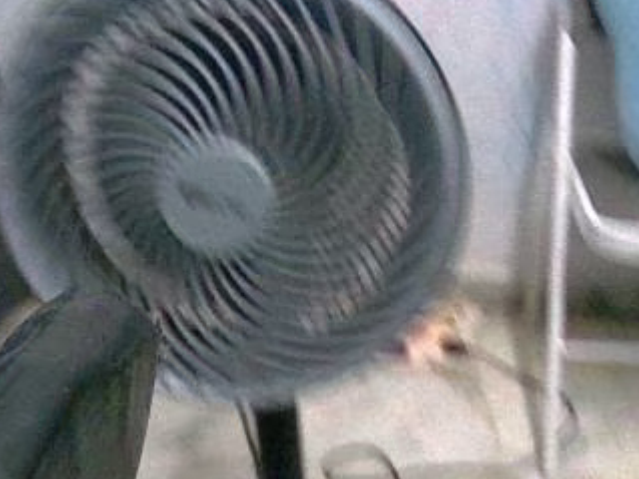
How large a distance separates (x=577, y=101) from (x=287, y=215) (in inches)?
36.35

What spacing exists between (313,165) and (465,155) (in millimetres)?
78

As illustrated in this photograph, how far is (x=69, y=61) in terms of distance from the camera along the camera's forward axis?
1.391 ft

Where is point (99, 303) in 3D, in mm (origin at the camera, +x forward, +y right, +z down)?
(90, -24, 7)

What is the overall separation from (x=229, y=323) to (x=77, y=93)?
0.145 meters

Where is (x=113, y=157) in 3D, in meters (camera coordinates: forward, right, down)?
(0.440, -0.108, -0.042)

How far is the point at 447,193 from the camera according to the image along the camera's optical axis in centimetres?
42.6

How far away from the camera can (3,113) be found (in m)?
0.426

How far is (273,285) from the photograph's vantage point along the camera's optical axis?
1.477ft

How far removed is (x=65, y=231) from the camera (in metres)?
0.457

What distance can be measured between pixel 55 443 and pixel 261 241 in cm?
37.3

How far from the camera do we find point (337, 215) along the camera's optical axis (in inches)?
17.18

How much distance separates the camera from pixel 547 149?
54.55 inches

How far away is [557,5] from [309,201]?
99.5 centimetres

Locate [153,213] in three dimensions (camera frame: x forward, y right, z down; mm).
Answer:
(447, -89, -13)

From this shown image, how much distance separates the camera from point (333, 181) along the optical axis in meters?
0.432

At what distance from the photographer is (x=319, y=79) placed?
0.418 m

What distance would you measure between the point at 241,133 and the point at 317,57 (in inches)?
2.13
